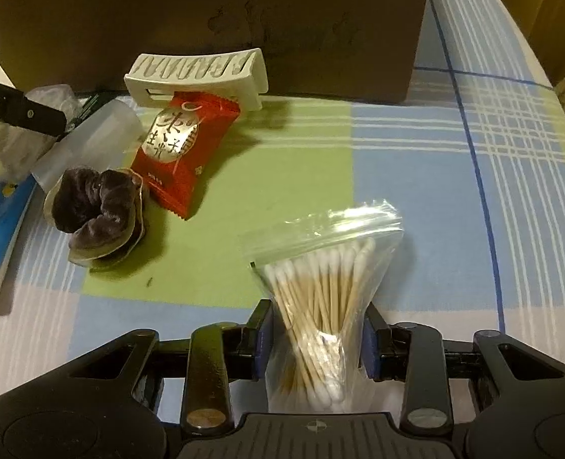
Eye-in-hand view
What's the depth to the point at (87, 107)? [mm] 251 millimeters
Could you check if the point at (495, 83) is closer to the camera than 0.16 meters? nope
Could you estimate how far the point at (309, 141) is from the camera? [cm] 22.1 centimeters
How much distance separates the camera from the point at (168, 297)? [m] 0.185 meters
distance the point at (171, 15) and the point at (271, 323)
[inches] 7.1 inches
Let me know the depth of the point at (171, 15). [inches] 7.5 inches
